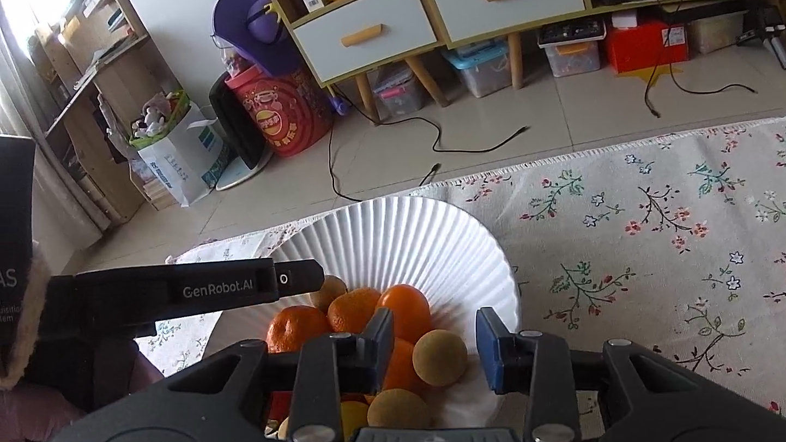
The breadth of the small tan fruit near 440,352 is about 0.9 inches.
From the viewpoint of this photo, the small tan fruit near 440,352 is 6.4 inches away.
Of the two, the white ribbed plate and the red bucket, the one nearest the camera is the white ribbed plate.
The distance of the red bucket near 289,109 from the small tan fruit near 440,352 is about 48.2 inches.
